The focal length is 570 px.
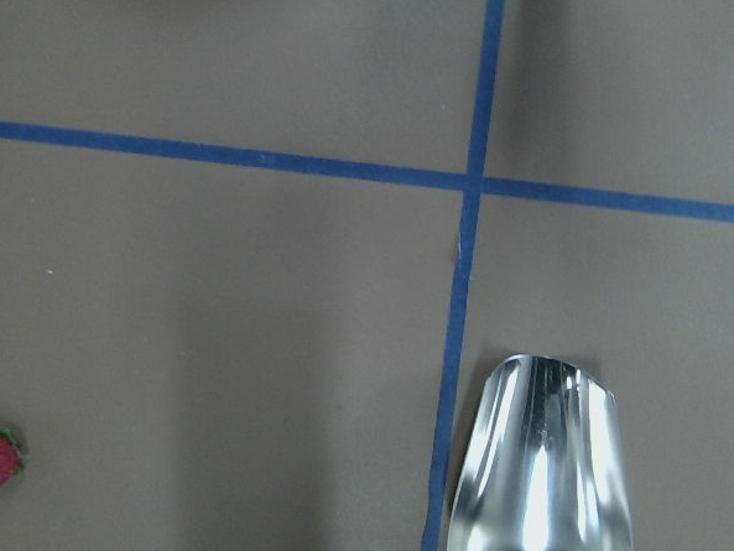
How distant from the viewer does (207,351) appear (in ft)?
1.102

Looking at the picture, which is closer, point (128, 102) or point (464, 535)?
point (464, 535)

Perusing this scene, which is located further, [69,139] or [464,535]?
[69,139]

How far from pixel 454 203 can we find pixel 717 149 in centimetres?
15.3

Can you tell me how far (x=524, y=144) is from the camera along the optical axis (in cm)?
32.9

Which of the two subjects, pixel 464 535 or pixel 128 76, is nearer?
pixel 464 535

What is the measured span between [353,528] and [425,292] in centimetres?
14.5

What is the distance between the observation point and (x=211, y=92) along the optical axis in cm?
33.2

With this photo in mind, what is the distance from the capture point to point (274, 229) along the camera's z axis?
333 millimetres

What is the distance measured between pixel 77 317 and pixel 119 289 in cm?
3.0

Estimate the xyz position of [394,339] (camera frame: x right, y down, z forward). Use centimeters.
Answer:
(1.6, 3.8, 33.3)

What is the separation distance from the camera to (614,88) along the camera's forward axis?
12.87 inches

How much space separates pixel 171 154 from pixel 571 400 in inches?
10.53

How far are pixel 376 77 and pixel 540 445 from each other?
0.227 meters

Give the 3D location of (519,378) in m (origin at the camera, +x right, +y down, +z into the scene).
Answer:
(0.086, 0.058, 0.322)

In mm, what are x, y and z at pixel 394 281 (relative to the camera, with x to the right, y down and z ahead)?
(16, 4, 332)

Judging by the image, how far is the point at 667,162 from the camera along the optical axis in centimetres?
32.7

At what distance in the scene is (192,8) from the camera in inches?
13.05

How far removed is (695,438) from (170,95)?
0.364 metres

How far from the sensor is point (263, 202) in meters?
0.333

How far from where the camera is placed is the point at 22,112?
33.5cm
